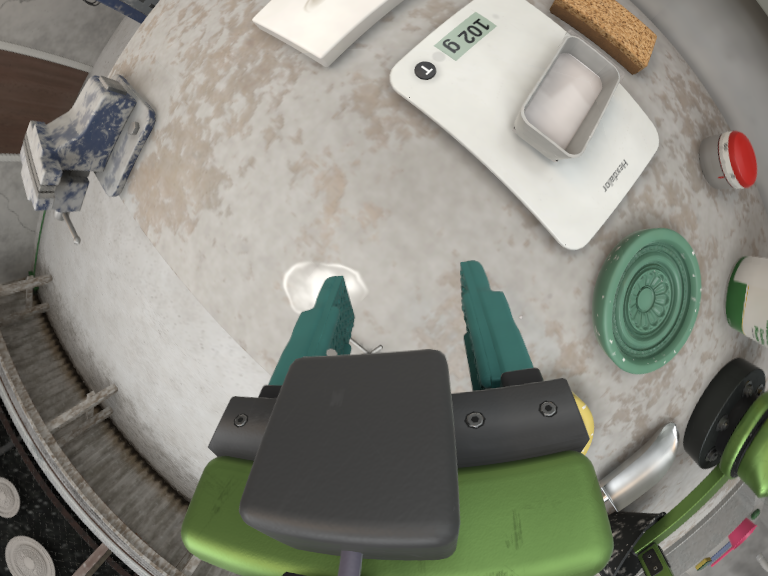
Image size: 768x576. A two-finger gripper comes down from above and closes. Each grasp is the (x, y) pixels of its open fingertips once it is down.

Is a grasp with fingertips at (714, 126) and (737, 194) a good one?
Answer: Yes

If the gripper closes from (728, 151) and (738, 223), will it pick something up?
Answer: No

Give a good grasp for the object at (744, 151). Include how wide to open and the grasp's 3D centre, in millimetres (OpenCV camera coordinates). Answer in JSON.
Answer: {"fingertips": [[718, 124], [734, 198]], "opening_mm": 83, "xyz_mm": [370, -137, 153]}

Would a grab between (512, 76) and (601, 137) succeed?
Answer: Yes

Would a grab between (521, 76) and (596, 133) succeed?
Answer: Yes

